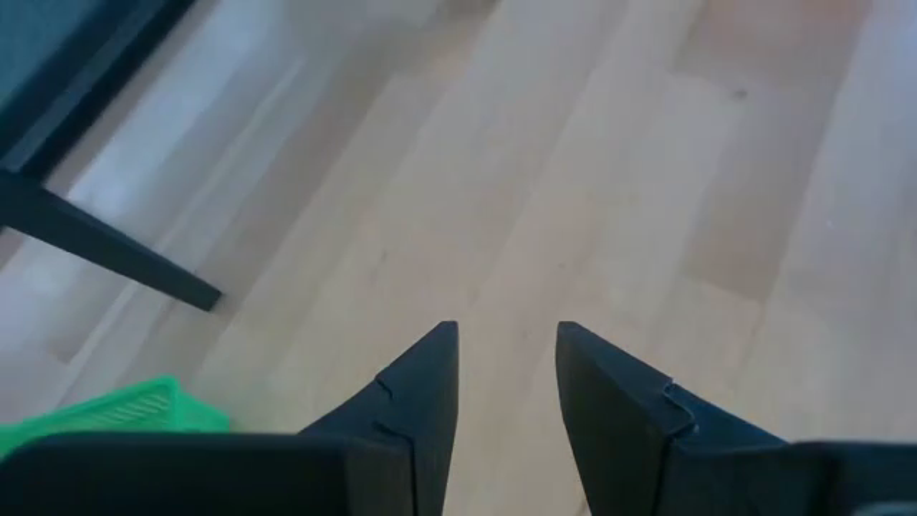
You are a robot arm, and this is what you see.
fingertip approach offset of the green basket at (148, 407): 4.0 inches
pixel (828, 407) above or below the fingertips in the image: below
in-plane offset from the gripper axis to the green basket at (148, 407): 6.9 inches left and 3.8 inches down
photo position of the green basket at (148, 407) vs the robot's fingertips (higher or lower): lower
